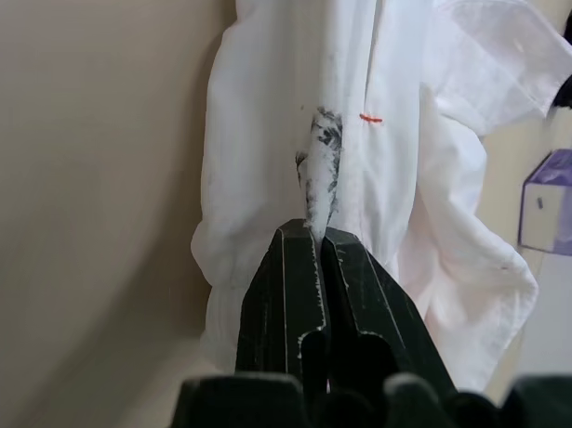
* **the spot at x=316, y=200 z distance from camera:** 3 inches
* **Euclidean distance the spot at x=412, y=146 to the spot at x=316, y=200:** 3 inches
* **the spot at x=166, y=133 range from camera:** 4 inches
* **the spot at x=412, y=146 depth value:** 5 inches
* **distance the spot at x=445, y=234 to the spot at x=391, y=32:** 4 inches
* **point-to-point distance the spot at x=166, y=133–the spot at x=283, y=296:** 2 inches
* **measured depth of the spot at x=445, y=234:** 7 inches
